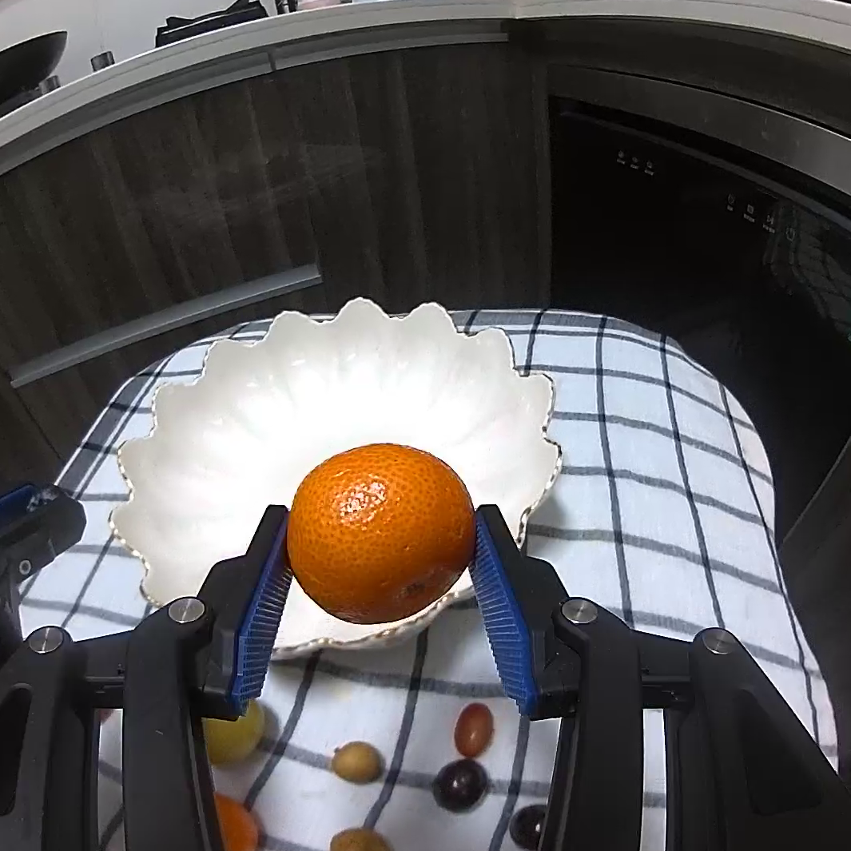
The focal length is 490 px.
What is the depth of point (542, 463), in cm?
26.1
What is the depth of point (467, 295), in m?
0.880
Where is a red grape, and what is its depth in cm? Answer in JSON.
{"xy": [472, 729], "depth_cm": 19.2}
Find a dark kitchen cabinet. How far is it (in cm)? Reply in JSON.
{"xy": [133, 218], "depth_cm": 62.8}
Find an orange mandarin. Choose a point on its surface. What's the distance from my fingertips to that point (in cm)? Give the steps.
Where the fingertips would meet: at (386, 520), depth ≈ 12.9 cm
Orange mandarin: at (380, 531), depth ≈ 9.6 cm
Ahead = object depth - fingertip depth = 9.6 - 12.9 = -3.3 cm
Right of the fingertips ≈ -0.1 cm
Down from the fingertips ≈ -0.7 cm
Straight-line distance = √(ahead² + right² + down²) = √((-3.3)² + (-0.1)² + (-0.7)²) = 3.4 cm
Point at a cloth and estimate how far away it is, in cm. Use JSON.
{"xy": [654, 471], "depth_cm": 30.2}
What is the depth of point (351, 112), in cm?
63.2
